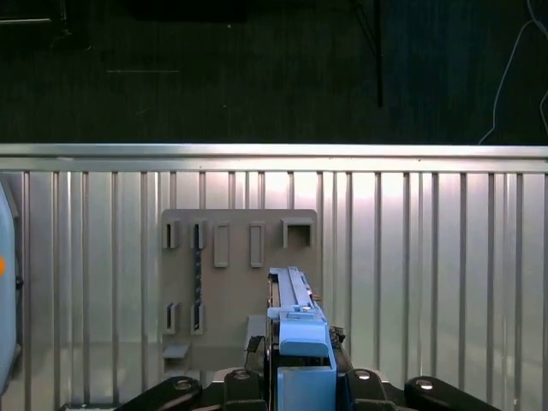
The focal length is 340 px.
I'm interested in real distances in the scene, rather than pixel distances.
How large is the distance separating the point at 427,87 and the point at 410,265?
107.5 centimetres

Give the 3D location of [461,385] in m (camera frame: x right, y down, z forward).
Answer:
(0.264, 0.245, 0.468)

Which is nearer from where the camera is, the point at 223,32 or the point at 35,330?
the point at 35,330

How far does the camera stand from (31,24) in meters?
1.087

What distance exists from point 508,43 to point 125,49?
147.8 centimetres

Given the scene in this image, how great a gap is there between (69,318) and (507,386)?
2.001ft

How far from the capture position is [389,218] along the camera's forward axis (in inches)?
18.28

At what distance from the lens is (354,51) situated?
127.7 centimetres

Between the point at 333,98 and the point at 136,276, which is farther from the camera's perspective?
the point at 333,98

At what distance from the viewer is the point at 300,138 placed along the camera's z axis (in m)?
1.275

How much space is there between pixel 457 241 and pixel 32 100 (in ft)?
4.807

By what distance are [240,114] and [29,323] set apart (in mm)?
983

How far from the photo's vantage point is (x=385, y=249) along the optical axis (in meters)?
0.464

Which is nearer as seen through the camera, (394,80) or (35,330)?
(35,330)

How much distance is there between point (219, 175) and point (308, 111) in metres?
0.902

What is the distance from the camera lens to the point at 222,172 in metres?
0.457

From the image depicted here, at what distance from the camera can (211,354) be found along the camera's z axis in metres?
0.454

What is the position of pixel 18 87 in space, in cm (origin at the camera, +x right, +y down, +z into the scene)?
(-94.8, -45.7, 125.0)

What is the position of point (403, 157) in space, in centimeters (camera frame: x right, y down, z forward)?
(17.9, -7.3, 46.4)

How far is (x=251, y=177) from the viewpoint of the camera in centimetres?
45.8

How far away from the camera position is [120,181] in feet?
1.490
